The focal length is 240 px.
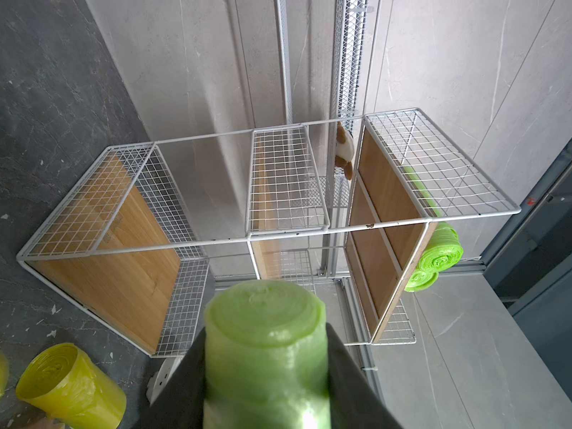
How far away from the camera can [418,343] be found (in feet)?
2.45

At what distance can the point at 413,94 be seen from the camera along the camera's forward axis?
0.49 metres

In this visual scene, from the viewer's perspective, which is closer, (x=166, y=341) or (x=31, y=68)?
(x=31, y=68)

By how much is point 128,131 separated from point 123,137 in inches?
0.73

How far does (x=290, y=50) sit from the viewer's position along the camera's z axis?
1.411ft

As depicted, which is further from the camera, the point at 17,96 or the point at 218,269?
the point at 218,269

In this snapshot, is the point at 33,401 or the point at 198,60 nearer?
the point at 33,401

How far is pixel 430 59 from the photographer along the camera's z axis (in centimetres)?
45.3

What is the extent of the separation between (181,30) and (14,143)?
11.82 inches

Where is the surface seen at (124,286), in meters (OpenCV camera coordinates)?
(-0.256, 0.106, 0.362)

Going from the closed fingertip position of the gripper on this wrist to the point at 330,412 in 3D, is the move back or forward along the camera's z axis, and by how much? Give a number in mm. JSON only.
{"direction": "back", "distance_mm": 18}

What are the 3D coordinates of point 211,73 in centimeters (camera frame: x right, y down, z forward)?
(-14.3, -25.3, 43.9)

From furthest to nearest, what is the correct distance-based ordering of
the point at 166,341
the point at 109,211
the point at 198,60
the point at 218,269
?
the point at 218,269, the point at 166,341, the point at 198,60, the point at 109,211

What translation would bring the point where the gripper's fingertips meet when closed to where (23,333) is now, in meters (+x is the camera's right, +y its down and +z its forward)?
(-0.259, 0.066, 0.130)

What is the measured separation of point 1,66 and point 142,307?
351 mm

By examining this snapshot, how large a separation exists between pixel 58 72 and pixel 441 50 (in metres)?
0.60

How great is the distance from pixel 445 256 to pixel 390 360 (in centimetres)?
58.5

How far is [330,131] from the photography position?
1.413 feet

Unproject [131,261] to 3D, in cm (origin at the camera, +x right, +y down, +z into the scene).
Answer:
(-26.0, 7.3, 38.6)

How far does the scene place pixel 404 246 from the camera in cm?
28.0

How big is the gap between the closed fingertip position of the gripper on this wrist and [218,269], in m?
0.81

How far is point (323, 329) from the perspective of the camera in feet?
0.25

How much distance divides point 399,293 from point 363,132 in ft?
0.71

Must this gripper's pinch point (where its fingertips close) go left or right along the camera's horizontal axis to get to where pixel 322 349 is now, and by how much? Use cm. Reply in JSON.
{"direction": "right", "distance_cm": 1.8}

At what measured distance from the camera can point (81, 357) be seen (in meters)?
0.24

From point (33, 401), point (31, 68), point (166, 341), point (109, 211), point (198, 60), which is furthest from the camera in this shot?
point (166, 341)

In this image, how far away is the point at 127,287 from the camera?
372mm
